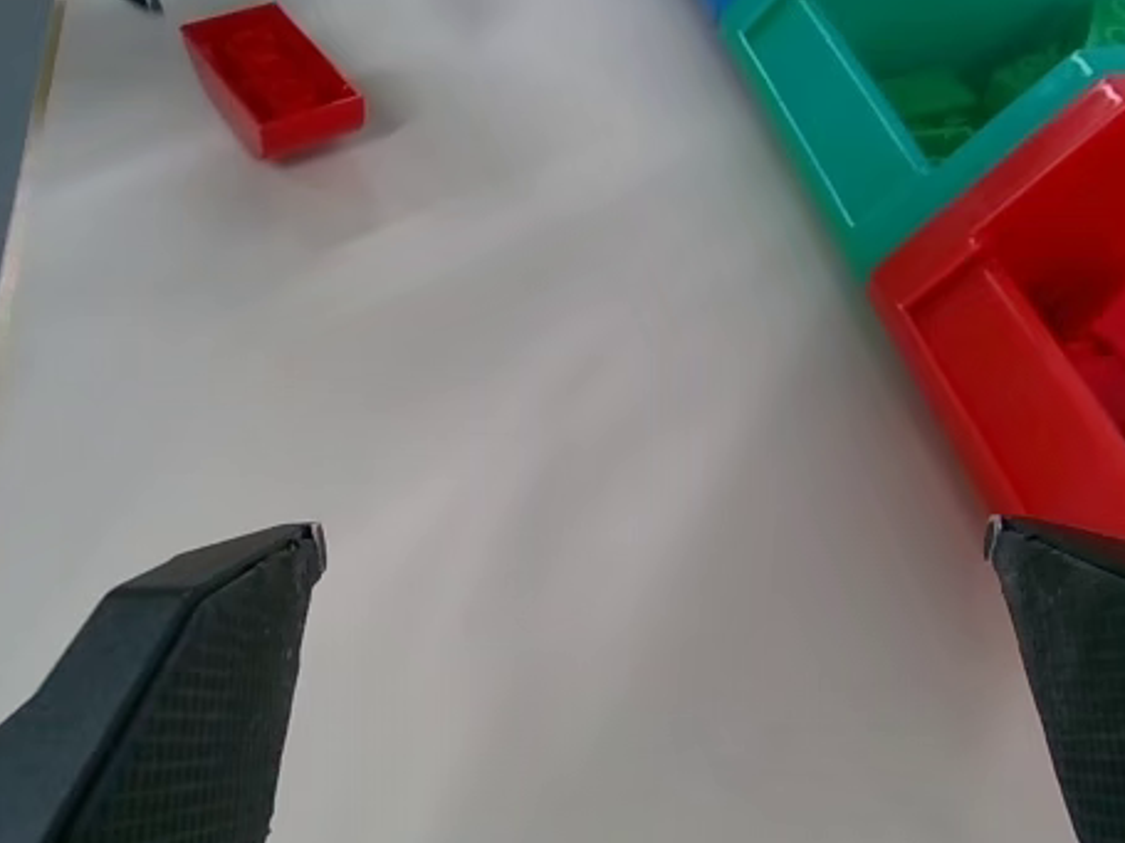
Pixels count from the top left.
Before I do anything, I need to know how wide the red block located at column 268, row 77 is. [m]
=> approximately 0.034 m
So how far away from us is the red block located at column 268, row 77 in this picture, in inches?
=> approximately 11.1 in
